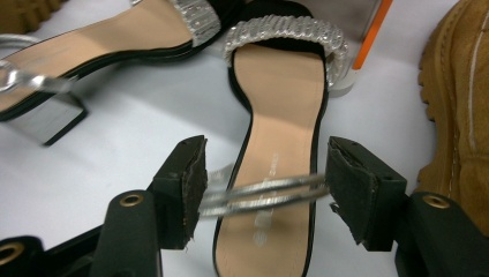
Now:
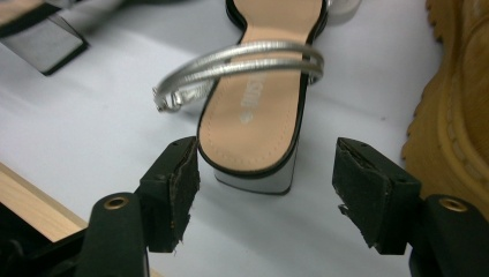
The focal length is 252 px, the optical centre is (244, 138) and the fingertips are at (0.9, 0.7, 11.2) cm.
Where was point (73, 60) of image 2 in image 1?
[72, 129]
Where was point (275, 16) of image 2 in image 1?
[279, 102]
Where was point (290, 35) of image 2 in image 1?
[296, 129]
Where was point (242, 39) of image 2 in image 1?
[249, 130]
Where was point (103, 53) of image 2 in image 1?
[103, 122]
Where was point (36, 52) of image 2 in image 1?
[36, 128]
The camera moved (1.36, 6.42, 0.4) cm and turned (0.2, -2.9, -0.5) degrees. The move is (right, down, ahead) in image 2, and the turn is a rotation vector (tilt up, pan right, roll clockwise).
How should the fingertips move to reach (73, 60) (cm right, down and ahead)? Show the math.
Same point in image 1: (72, 129)
Lens distortion: small
Corrected for the turn = (72, 129) rotated by (-0.2, 2.9, 0.5) degrees = (90, 129)
Disparity in y = 129 - 60 = 69 px
Pixels from centre = 129 - 138 = -9 px
Depth = (focal length * move down - pixels from centre * move ahead) / disparity = (252 * 6.42 - (-9) * 0.4) / 69 = (1617.84 - (-3.6)) / 69 = 1621.44 / 69 = 23.5 cm
Right of the camera: about -16.1 cm
Down from the camera: about -7.3 cm
Offset = (right, down, depth) - fingertips = (-16.1, -7.3, 23.5) - (0.9, 0.7, 11.2) = (-17.0, -8.0, 12.3) cm
Between the fingers? no
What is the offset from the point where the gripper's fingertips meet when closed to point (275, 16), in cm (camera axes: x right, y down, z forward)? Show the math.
Same point in image 1: (279, 102)
Lens distortion: small
Corrected for the turn = (279, 102) rotated by (-0.2, 2.9, 0.5) degrees = (292, 103)
Disparity in y = 103 - 16 = 87 px
Pixels from centre = 103 - 138 = -35 px
Depth = (focal length * move down - pixels from centre * move ahead) / disparity = (252 * 6.42 - (-35) * 0.4) / 87 = (1617.84 - (-14)) / 87 = 1631.84 / 87 = 18.8 cm
Right of the camera = (x - centre x) * depth / focal length = (275 - 244) * 18.8 / 252 = 2.3 cm
Down from the camera = (y - centre y) * depth / focal length = (16 - 138) * 18.8 / 252 = -9.1 cm
Offset = (right, down, depth) - fingertips = (2.3, -9.1, 18.8) - (0.9, 0.7, 11.2) = (1.4, -9.8, 7.6) cm
Between the fingers? no
